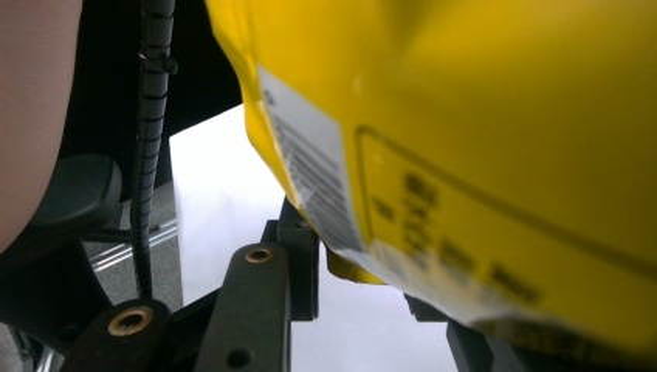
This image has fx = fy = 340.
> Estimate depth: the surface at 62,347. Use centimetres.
27.6 centimeters
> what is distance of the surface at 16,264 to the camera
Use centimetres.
22.0 centimeters
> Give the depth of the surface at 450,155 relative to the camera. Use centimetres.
4.3 centimeters
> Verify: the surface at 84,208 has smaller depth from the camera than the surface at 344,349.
no
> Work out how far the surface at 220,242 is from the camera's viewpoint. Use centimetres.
26.6 centimeters
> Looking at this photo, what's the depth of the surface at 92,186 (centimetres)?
24.3 centimeters
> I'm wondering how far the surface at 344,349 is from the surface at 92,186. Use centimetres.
20.9 centimeters
